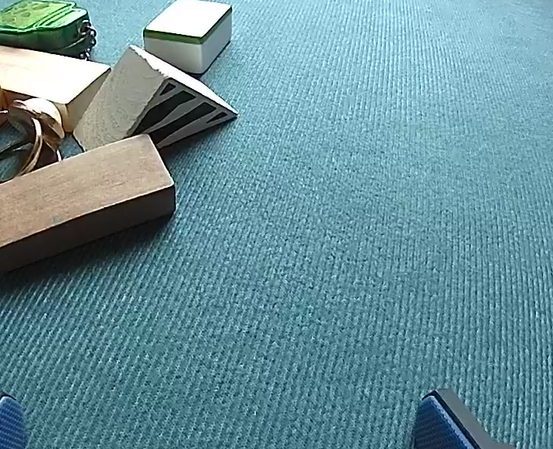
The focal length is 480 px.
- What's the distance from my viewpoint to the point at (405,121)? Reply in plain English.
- The range from the camera to the point at (405,121) is 194 millimeters.
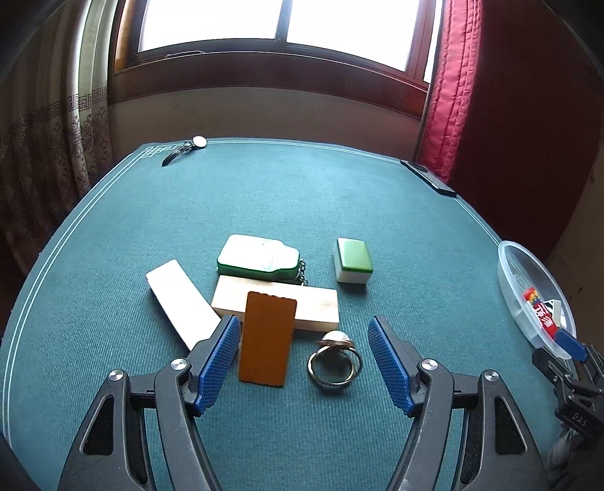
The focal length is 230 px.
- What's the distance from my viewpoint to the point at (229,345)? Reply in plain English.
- The range from the camera to the point at (229,345) is 99 millimeters.
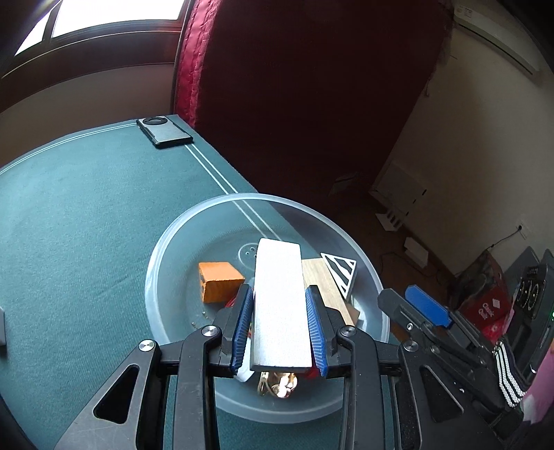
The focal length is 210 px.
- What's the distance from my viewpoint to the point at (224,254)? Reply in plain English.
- The range from the camera to the point at (224,254) is 217 millimeters.
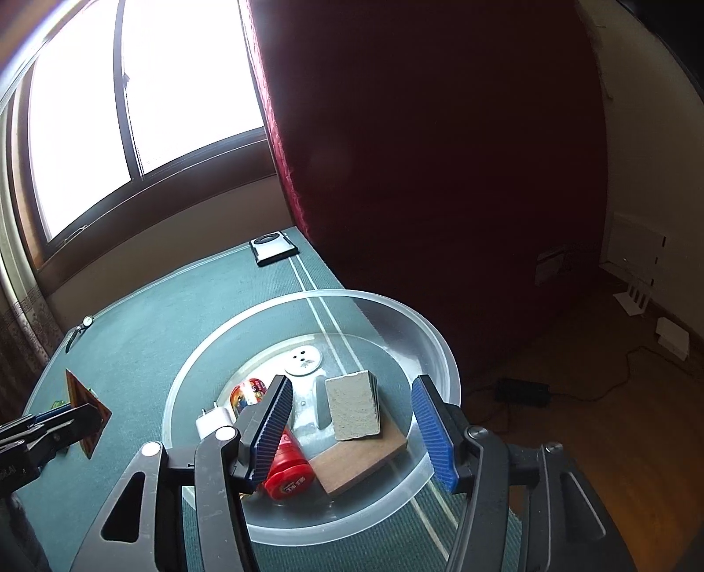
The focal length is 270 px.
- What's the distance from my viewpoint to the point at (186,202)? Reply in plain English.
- The range from the camera to the point at (186,202) is 619 millimeters.
